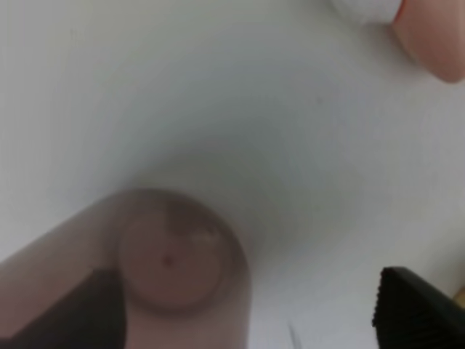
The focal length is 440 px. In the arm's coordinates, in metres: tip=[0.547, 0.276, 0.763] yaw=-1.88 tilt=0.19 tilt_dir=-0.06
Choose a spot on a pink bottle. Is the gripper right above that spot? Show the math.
Pink bottle: pixel (429, 27)
Spot straight below the gripper: (250, 232)
Gap right in the picture ≈ 0.047 m
Gap up in the picture ≈ 0.069 m
Picture right, in the arm's axes = (cos(yaw), sin(yaw)) = (cos(-1.88), sin(-1.88)) = (-0.304, -0.953)
Picture up, in the arm's axes = (-sin(yaw), cos(yaw)) = (0.953, -0.304)
Move = gap right * picture right + gap up * picture up = 0.047 * (-0.304, -0.953) + 0.069 * (0.953, -0.304) = (0.051, -0.066) m
Goal = tip + move = (0.547, 0.276) + (0.051, -0.066) = (0.598, 0.210) m
Distance to move = sqrt(0.051^2 + (-0.066)^2) = 0.083 m
Lined up (within 0.02 m)? 0.083 >= 0.02, so no
